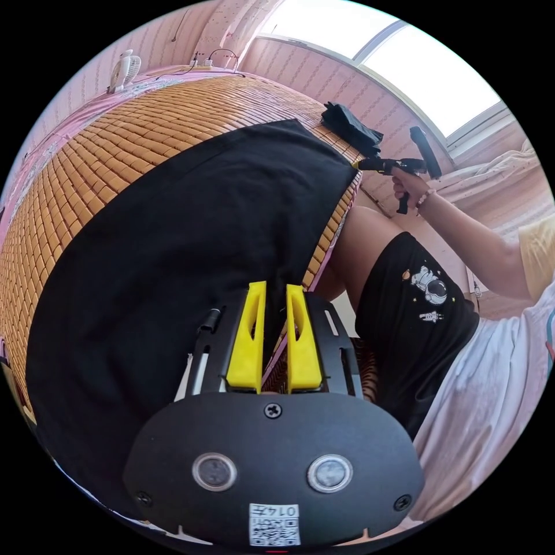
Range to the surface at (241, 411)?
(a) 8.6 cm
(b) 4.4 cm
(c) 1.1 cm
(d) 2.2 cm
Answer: b
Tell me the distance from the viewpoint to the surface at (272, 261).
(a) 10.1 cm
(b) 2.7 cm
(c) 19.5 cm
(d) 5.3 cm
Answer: c
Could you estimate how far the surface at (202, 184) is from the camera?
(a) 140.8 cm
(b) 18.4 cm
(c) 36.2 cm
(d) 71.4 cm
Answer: b
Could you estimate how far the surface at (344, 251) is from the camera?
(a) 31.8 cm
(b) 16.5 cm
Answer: a
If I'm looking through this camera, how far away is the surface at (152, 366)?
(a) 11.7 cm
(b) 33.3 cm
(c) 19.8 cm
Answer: a
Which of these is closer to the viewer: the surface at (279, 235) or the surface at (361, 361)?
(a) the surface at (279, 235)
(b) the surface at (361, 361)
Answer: a
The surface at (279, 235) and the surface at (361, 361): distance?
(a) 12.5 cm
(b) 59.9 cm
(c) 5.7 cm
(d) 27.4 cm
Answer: d
